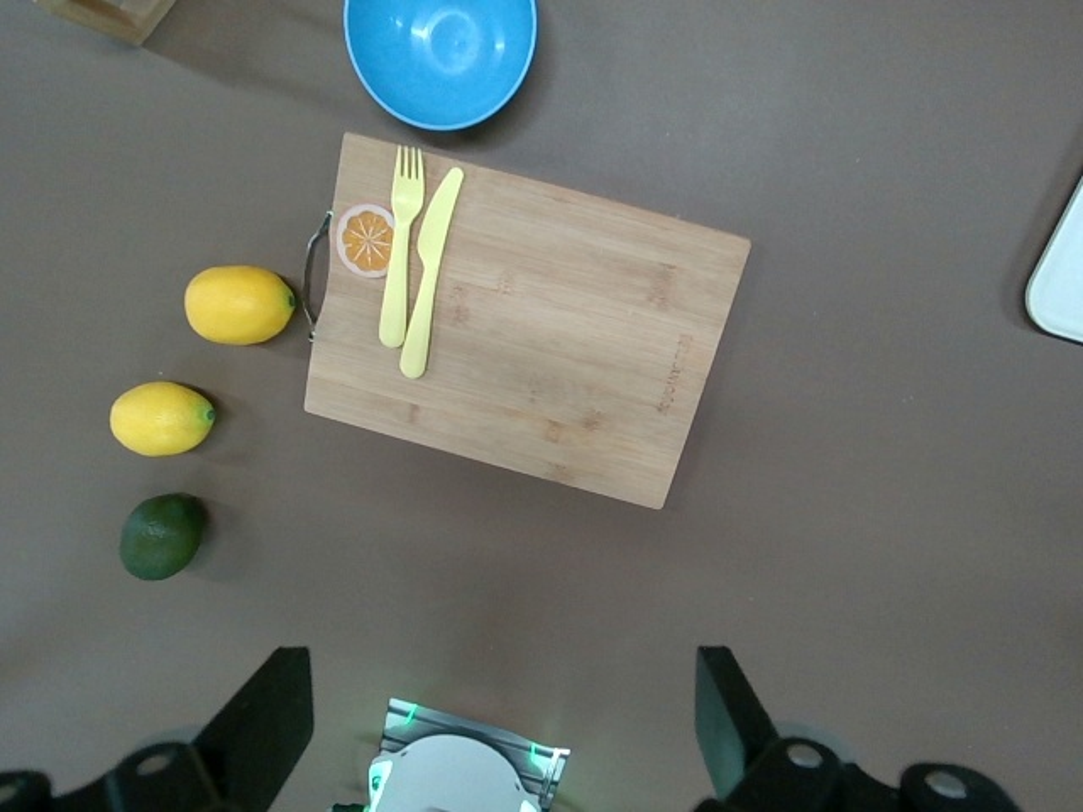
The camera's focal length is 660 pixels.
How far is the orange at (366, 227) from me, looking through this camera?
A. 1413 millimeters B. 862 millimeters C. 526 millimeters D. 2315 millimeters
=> C
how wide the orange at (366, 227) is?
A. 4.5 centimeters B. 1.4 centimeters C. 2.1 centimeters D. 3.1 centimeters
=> A
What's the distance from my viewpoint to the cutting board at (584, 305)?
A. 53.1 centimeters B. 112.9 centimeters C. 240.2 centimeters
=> A
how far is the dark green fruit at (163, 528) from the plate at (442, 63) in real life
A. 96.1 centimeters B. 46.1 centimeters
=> B
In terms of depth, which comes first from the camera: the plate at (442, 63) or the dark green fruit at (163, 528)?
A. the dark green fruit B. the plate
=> B
